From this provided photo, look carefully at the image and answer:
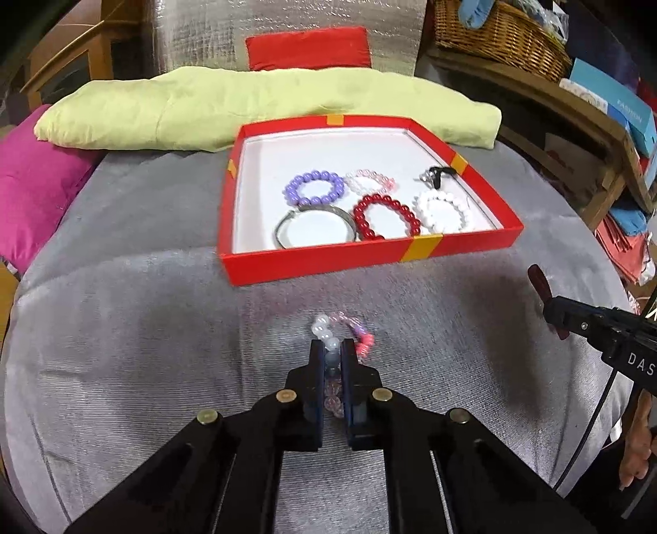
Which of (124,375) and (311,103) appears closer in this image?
(124,375)

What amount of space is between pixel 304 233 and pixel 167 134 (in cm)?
27.8

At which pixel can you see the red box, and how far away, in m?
[370, 255], 0.170 m

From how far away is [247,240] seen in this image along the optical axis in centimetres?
19.0

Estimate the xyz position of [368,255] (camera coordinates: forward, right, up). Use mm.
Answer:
(170, 28, 18)

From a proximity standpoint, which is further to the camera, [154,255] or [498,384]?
[154,255]

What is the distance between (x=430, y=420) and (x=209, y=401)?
11.4 centimetres

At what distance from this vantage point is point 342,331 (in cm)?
15.0

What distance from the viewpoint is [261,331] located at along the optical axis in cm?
14.8

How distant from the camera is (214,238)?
198 millimetres

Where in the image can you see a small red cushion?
(308, 47)

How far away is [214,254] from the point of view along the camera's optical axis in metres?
0.187

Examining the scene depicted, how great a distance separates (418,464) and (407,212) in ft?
0.654

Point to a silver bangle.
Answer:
[314,226]

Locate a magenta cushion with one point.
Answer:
(33,193)

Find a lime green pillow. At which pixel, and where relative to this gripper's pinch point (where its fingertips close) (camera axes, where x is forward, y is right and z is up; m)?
[246, 107], offset (0.155, -0.117, 0.287)

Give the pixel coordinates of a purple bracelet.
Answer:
[314,188]

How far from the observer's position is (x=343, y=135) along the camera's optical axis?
32.2 cm

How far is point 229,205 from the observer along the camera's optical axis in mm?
193

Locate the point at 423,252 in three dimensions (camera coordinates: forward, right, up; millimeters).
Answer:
(181, 72, 23)

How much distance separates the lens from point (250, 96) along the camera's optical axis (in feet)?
0.941

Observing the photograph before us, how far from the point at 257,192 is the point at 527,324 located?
0.894ft

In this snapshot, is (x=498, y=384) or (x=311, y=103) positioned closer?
(x=498, y=384)
